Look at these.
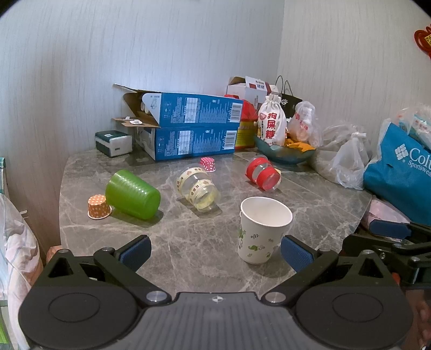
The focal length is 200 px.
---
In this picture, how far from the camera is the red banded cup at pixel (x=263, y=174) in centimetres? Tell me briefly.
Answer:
Around 46.7 centimetres.
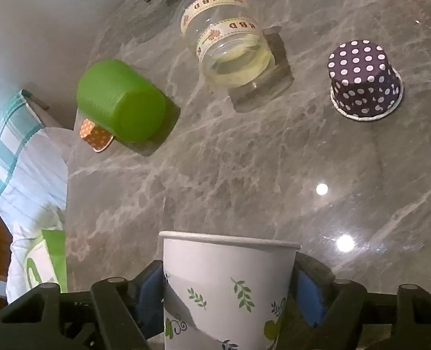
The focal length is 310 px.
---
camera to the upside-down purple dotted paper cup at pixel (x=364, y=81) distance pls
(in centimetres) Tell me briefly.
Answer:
Depth: 15.2 centimetres.
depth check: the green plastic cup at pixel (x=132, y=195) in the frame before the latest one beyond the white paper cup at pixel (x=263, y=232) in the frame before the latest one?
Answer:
Yes
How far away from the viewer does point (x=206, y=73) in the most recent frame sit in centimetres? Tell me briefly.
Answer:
Its depth is about 23.2 centimetres.
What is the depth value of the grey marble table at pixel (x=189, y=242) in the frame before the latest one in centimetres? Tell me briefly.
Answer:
Depth: 30.0 centimetres.
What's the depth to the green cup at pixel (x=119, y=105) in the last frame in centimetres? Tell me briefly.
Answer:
It's 25.5 centimetres away.
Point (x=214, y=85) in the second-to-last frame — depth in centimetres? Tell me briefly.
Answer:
Approximately 85.9 centimetres.
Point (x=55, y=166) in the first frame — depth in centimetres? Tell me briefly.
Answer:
I'd say 56.9 centimetres.
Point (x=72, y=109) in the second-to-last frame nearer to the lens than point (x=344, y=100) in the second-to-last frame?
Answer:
Yes
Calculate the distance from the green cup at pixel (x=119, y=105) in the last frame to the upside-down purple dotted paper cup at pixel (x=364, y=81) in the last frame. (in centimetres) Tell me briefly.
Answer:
approx 19.3 centimetres
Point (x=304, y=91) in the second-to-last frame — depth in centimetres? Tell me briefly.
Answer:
The camera is 96.5 centimetres from point (x=304, y=91) in the second-to-last frame.
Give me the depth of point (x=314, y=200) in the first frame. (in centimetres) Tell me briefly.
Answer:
I'd estimate 47.9 centimetres.
